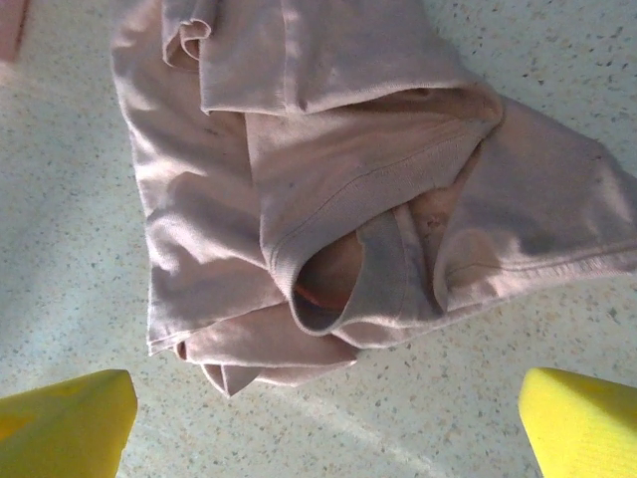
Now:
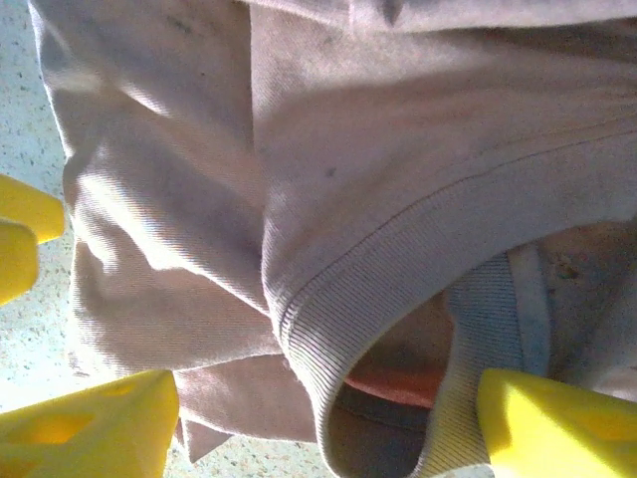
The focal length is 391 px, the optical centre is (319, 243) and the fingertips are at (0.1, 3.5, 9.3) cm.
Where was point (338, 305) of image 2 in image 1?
[298, 244]
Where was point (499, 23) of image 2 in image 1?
[347, 103]
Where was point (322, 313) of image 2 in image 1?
[290, 249]
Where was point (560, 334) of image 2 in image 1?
[431, 253]
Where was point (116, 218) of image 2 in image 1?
[178, 240]
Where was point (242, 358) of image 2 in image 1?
[256, 308]
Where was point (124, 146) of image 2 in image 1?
[182, 197]
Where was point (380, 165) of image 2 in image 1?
[316, 178]
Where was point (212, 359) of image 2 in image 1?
[238, 309]
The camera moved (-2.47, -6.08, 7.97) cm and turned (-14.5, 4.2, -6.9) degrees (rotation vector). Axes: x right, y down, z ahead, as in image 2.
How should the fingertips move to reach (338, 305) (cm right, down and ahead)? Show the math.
Match in image 1: (298, 244)
Lens distortion: small
Corrected for the turn = (298, 244) rotated by (14.5, -4.2, 6.9) degrees = (274, 138)
Disparity in y = 138 - 305 = -167 px
Pixels from centre = 138 - 243 = -105 px
Depth = (focal length * move down - pixels from centre * move ahead) / disparity = (391 * (-6.08) - (-105) * 7.97) / (-167) = (-2377.28 - (-836.85)) / (-167) = -1540.43 / (-167) = 9.2 cm
Right of the camera = (x - centre x) * depth / focal length = (338 - 319) * 9.2 / 391 = 0.4 cm
Down from the camera = (y - centre y) * depth / focal length = (305 - 243) * 9.2 / 391 = 1.5 cm
From the fingertips = (right, down, depth) - fingertips = (0.4, 1.5, 9.2) - (0.1, 3.5, 9.3) = (0.3, -2.0, -0.1) cm
Is that point where the fingertips would close? no
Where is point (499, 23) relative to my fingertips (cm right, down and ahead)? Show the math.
Match in image 1: (347, 103)
Lens distortion: small
Corrected for the turn = (347, 103) rotated by (14.5, -4.2, 6.9) degrees = (345, -18)
Disparity in x = 345 - 499 = -154 px
Pixels from centre = 345 - 319 = 26 px
Depth = (focal length * move right - pixels from centre * move ahead) / disparity = (391 * (-2.47) - 26 * 7.97) / (-154) = (-965.77 - 207.22) / (-154) = -1172.99 / (-154) = 7.6 cm
Right of the camera = (x - centre x) * depth / focal length = (499 - 319) * 7.6 / 391 = 3.5 cm
Down from the camera = (y - centre y) * depth / focal length = (23 - 243) * 7.6 / 391 = -4.3 cm
From the fingertips = (right, down, depth) - fingertips = (3.5, -4.3, 7.6) - (0.1, 3.5, 9.3) = (3.4, -7.8, -1.7) cm
Is that point where the fingertips would close? no
